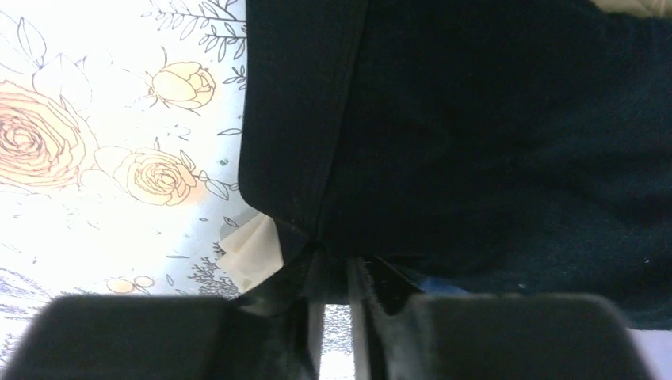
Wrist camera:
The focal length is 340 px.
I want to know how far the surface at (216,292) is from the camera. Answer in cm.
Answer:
17.5 cm
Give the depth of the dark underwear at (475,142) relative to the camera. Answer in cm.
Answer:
13.1 cm
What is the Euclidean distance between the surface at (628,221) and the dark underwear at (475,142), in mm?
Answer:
85 mm
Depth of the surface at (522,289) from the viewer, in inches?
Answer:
6.6 in
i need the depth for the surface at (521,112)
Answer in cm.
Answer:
12.4 cm
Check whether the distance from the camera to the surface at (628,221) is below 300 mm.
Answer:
yes
